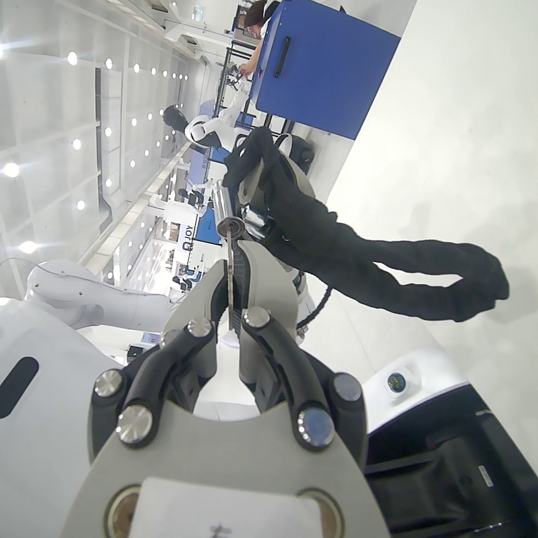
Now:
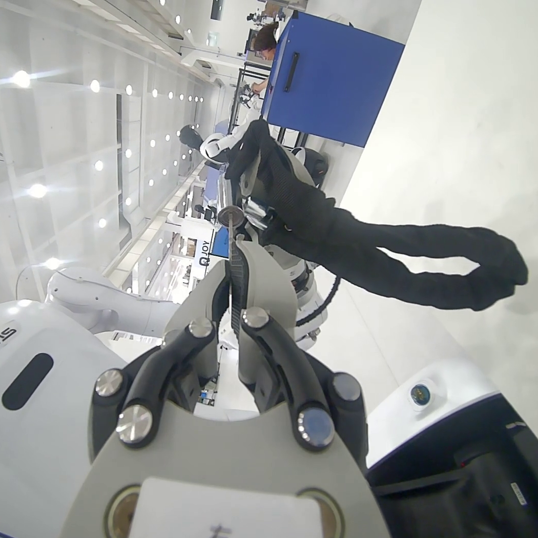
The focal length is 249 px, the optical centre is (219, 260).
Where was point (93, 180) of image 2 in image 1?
[70, 159]
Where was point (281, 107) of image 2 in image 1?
[270, 93]
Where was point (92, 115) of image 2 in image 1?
[69, 90]
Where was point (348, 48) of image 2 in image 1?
[341, 35]
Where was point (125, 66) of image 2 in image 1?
[105, 39]
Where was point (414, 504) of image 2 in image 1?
[388, 484]
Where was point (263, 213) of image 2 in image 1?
[261, 223]
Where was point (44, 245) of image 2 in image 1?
[19, 228]
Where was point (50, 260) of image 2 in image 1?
[26, 243]
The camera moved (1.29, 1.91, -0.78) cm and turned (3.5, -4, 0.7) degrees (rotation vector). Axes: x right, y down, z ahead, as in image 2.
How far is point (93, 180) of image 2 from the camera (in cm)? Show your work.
Same point in image 1: (70, 159)
Lens distortion: too large to triangulate
Depth ≈ 437.6 cm
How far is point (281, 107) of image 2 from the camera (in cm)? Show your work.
Same point in image 1: (270, 93)
Lens distortion: small
Corrected for the turn = (270, 93) rotated by (-3.5, 4, -0.7) degrees = (284, 111)
Parallax in y = 111 - 107 = 4 px, too small to triangulate
Depth ≈ 100.4 cm
